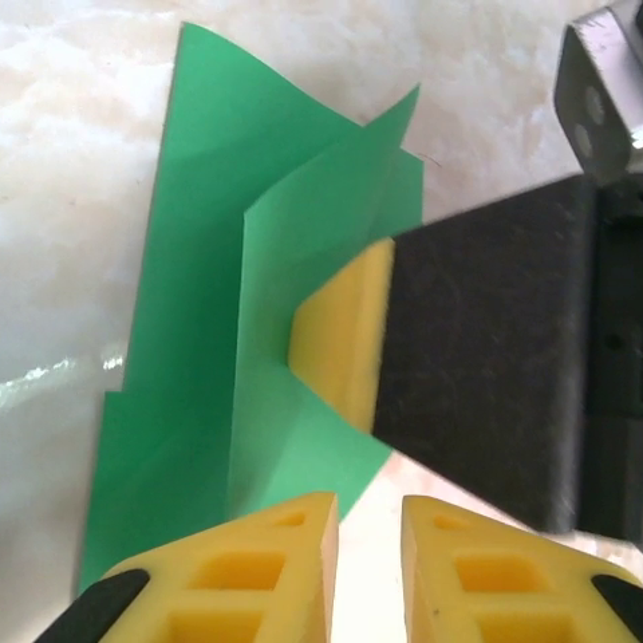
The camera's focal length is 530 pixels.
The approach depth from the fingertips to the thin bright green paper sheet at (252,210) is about 6.1 centimetres.
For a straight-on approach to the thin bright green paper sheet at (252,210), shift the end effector 3.0 centimetres left and 4.0 centimetres up.
